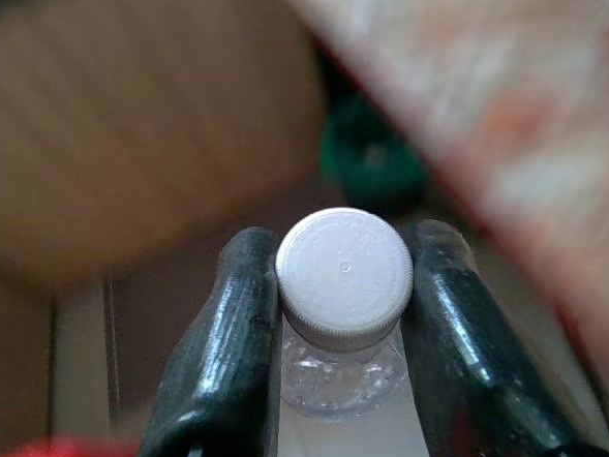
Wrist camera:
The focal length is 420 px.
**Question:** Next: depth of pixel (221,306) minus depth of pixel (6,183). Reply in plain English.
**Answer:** That's about -76.6 cm.

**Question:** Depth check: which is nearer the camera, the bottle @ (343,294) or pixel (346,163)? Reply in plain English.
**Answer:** The closer one is the bottle @ (343,294).

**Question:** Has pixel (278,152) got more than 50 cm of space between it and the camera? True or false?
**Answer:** true

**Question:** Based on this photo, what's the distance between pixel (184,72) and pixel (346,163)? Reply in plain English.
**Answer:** It comes to 37.5 cm.

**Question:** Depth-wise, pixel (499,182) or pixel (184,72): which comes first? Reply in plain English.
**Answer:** Pixel (499,182) is closer.

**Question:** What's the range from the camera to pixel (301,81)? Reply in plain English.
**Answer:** Close to 90.1 cm.

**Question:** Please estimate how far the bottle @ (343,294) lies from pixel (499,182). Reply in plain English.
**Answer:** About 17.3 cm.

